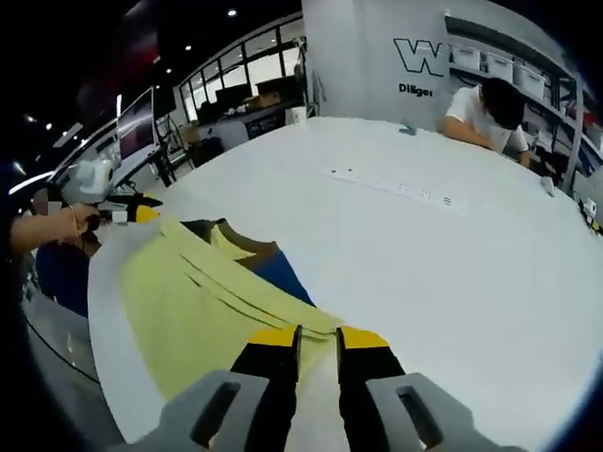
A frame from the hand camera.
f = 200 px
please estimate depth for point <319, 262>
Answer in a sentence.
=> Along the camera's viewing axis, point <319, 262> is 25.1 cm out.
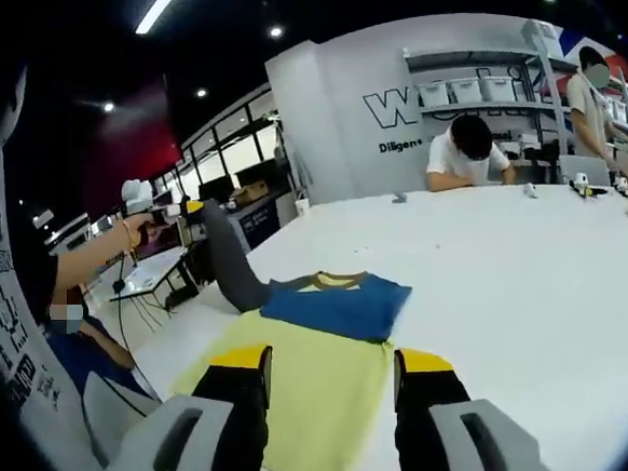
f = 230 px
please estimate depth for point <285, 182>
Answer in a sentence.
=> Along the camera's viewing axis, point <285, 182> is 288.2 cm out.
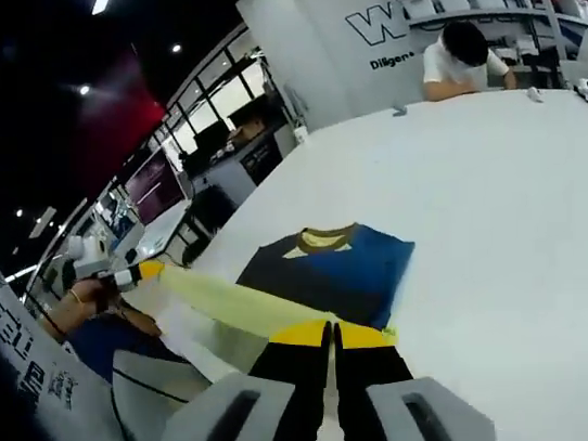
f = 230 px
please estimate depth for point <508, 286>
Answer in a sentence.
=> Along the camera's viewing axis, point <508, 286> is 8.8 cm out.
